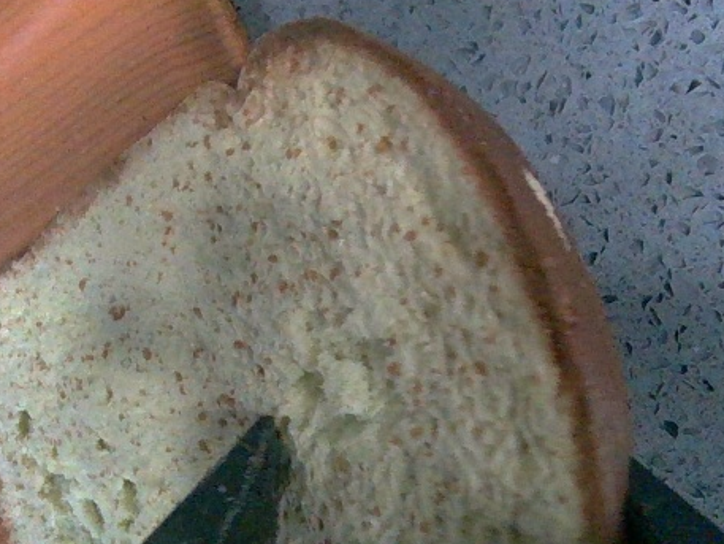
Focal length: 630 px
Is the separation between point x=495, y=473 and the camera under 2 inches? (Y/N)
N
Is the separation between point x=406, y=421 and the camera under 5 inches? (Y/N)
Y
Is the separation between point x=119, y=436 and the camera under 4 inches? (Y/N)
N
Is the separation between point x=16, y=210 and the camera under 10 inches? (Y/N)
Y
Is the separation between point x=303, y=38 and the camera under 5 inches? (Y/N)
Y
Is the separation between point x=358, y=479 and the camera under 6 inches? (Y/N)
Y
